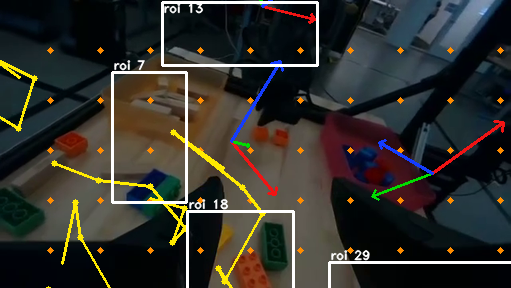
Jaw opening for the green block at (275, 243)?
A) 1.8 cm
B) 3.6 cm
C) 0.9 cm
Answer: B
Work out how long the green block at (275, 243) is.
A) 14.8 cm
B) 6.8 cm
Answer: B
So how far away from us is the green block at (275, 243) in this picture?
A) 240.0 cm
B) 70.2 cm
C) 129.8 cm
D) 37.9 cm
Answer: D
